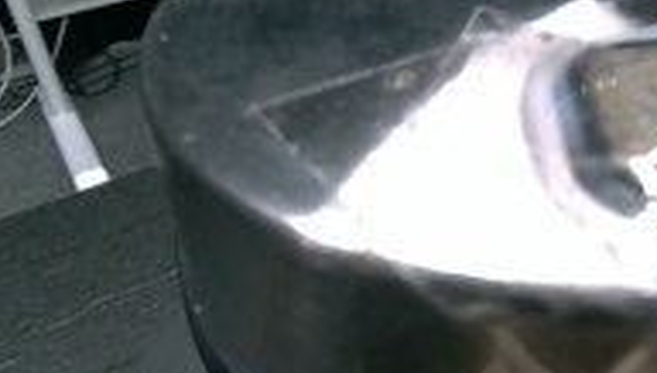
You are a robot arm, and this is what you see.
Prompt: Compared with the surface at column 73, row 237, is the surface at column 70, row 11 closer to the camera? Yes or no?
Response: No

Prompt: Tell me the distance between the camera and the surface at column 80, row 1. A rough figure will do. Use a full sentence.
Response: Looking through the camera, the surface at column 80, row 1 is about 1.7 m away.

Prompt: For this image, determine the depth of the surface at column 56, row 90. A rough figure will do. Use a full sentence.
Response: In this image, the depth of the surface at column 56, row 90 is roughly 1.7 m.

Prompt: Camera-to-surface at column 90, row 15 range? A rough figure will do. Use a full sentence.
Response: The surface at column 90, row 15 is at a depth of 2.0 m.

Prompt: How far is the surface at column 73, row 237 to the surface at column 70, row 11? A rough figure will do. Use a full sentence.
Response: As the crow flies, the surface at column 73, row 237 to the surface at column 70, row 11 is 1.6 m.

